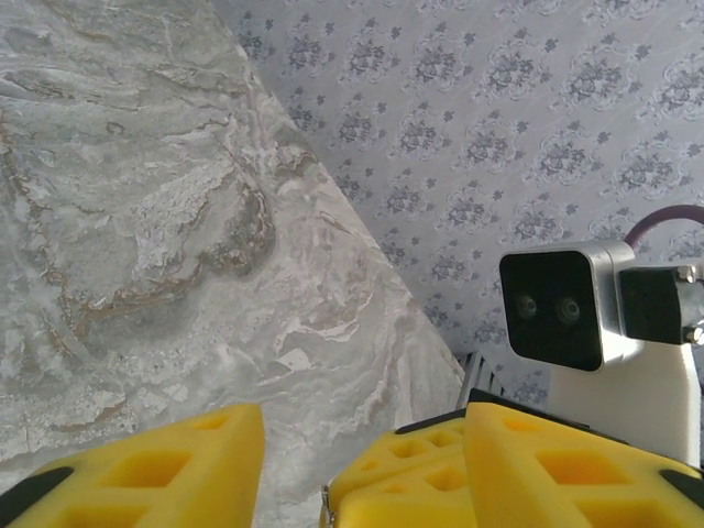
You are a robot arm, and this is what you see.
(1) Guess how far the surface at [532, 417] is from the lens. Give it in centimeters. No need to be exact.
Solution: 8
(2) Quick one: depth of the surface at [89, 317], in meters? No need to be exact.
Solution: 0.27
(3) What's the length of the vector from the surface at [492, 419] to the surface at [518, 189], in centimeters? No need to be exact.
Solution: 47
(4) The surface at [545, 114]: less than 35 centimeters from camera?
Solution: no
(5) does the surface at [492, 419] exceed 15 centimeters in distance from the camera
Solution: no
